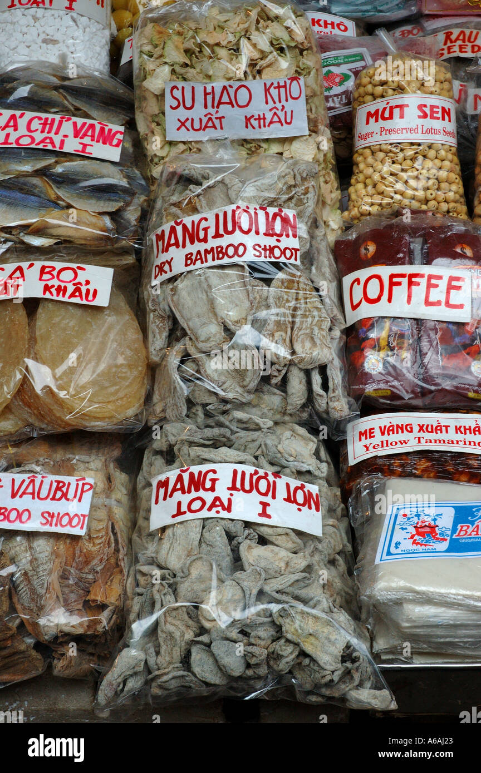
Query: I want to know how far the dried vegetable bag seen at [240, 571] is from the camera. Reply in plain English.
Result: The distance between the lens and the dried vegetable bag seen at [240, 571] is 109.3 centimetres.
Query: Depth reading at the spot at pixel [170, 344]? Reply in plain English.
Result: The spot at pixel [170, 344] sits 122.6 centimetres from the camera.
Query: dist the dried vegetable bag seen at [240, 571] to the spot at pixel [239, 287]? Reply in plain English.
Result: As the crow flies, the dried vegetable bag seen at [240, 571] to the spot at pixel [239, 287] is 31.3 centimetres.
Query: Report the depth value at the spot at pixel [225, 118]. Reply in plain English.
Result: The spot at pixel [225, 118] lies at roughly 134.6 centimetres from the camera.
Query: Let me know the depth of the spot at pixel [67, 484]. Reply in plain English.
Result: Seen from the camera, the spot at pixel [67, 484] lies at a depth of 115.9 centimetres.
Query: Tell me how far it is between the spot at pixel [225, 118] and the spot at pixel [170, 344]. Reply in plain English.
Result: The spot at pixel [225, 118] and the spot at pixel [170, 344] are 31.5 centimetres apart.
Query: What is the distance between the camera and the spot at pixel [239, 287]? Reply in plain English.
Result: The spot at pixel [239, 287] sits 119.7 centimetres from the camera.
